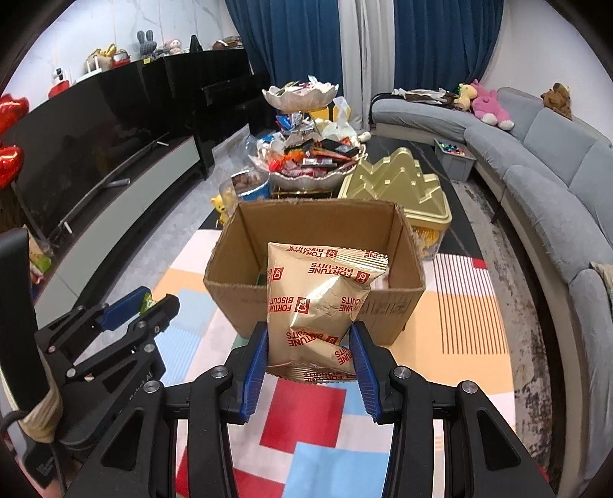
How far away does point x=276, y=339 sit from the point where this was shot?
~0.108m
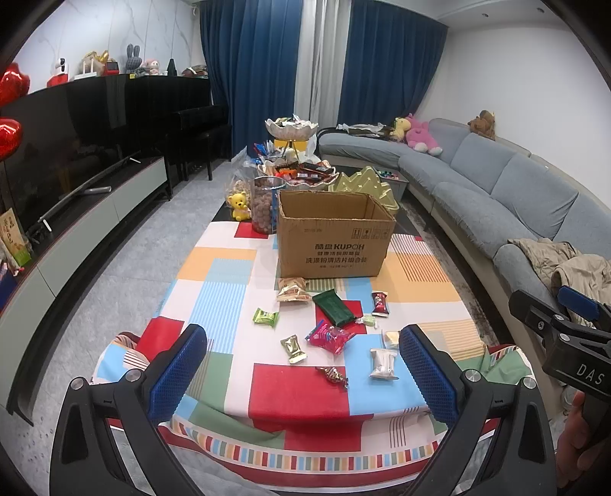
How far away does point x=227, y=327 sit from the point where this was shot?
~0.406m
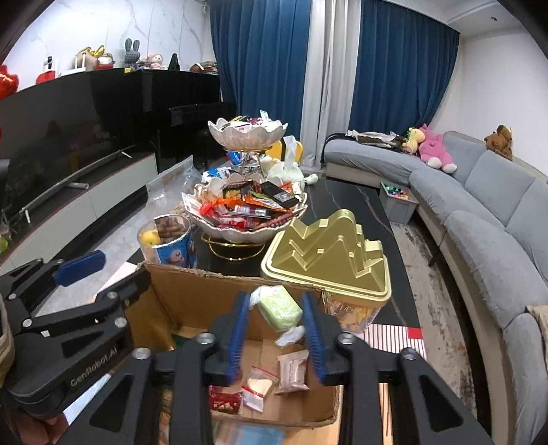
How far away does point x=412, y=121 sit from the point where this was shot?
~1.968m
